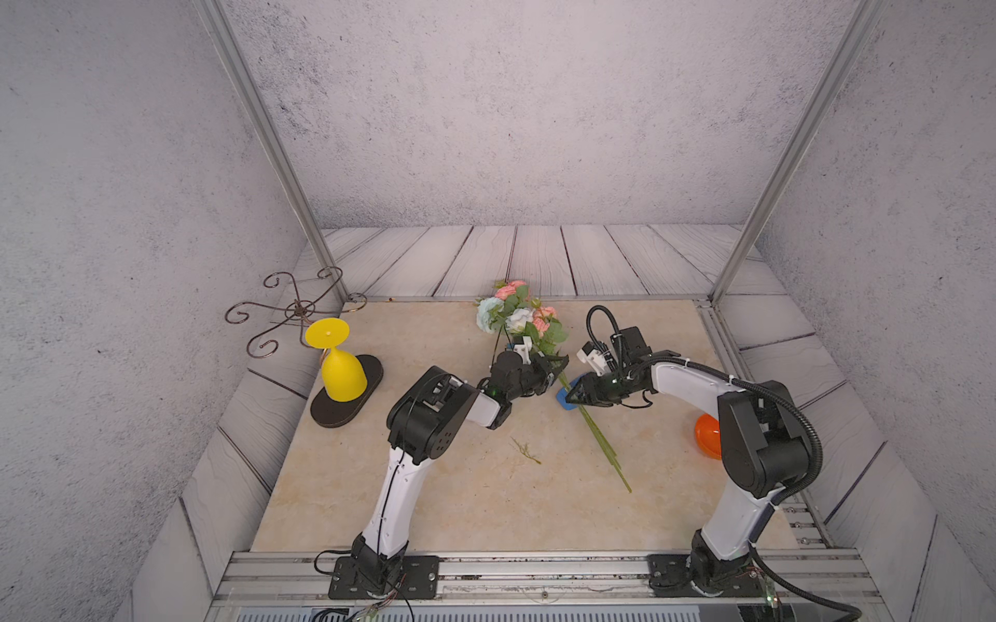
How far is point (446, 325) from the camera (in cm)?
118.2
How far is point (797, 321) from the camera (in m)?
0.930
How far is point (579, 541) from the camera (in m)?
0.793
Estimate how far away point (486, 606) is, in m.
0.722
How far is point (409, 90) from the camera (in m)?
0.831
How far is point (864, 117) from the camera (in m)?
0.746
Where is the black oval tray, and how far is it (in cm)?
(326, 412), 96.0 cm
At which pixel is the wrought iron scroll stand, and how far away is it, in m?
(297, 309), 0.769 m
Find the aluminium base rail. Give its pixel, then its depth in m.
(550, 579), 0.759 m
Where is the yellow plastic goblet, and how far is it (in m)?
(345, 381), 0.768 m
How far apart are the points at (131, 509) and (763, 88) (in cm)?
135.1
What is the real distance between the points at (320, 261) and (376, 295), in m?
0.204
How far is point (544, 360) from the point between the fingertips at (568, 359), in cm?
7.4
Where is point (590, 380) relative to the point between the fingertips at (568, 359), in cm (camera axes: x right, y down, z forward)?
2.8, 3.5, -13.0
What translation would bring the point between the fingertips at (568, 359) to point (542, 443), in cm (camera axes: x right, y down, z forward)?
-6.6, 19.7, -3.8
